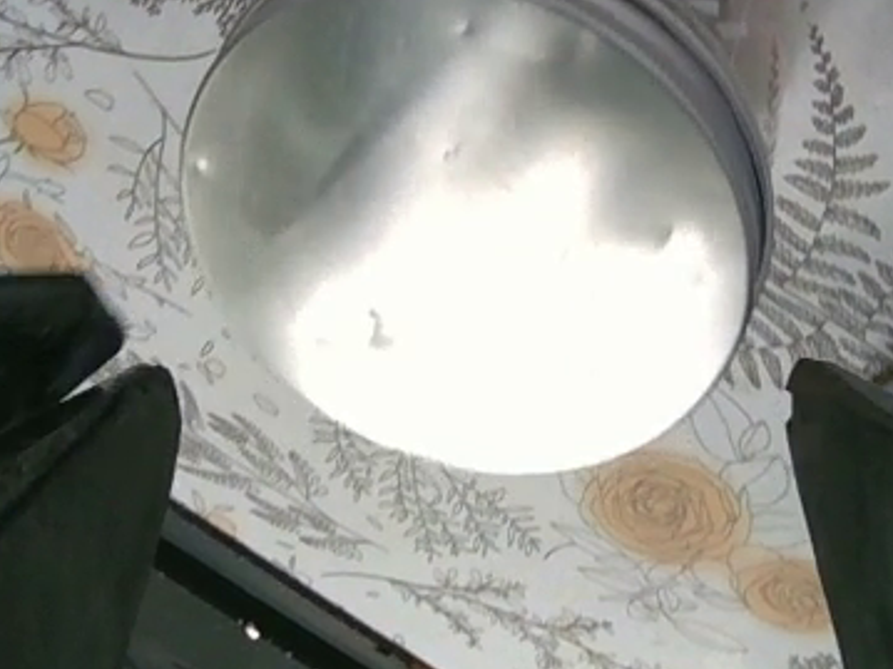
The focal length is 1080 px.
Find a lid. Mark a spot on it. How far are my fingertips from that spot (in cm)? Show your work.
Where the fingertips would meet: at (479, 386), depth ≈ 14.9 cm
Lid: at (478, 205), depth ≈ 14.0 cm
Ahead = object depth − fingertip depth = 14.0 − 14.9 = -0.9 cm
Right of the fingertips ≈ 0.0 cm
Down from the fingertips ≈ -2.5 cm
Total distance = √(ahead² + right² + down²) = √((-0.9)² + 0.0² + (-2.5)²) = 2.7 cm
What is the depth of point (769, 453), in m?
0.247
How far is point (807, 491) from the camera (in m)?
0.141
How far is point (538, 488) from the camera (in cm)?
27.6
